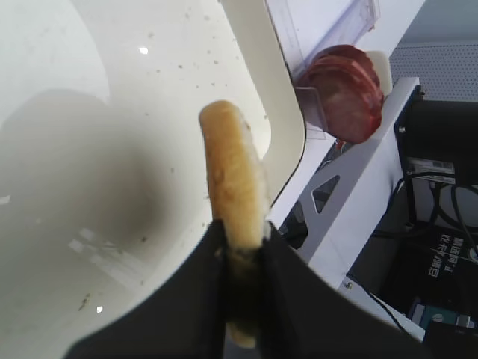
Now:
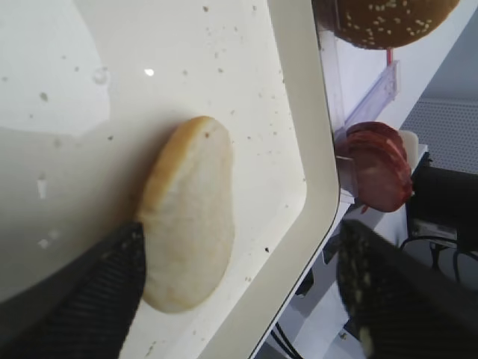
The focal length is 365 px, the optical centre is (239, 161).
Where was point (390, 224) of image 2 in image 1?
[381, 165]
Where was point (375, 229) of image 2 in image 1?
[364, 171]
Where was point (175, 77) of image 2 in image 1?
out of view
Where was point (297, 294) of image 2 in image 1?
[294, 246]
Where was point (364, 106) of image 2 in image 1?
[334, 35]
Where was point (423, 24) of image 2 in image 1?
out of view
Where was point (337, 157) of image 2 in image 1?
[297, 88]
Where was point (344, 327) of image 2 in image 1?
[347, 275]
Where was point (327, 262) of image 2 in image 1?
[320, 211]
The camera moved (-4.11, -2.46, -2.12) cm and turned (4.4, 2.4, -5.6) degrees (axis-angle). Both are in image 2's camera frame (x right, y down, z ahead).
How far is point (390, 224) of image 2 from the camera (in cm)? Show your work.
In image 1: (381, 165)
Lens distortion: small
Without the rotation = (381, 165) rotated by (-4.4, -2.4, 5.6) degrees = (362, 206)
Parallax in x = 362 - 390 = -28 px
Pixels from centre = 362 - 239 = 123 px
Depth = (focal length * move right - pixels from centre * move ahead) / parallax = (365 * (-4.11) - 123 * (-2.12)) / (-28) = (-1500.15 - (-260.76)) / (-28) = -1239.39 / (-28) = 44.3 cm
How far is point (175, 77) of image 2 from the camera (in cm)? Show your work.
In image 1: out of view, so can't triangulate
Estimated depth: about 17.0 cm
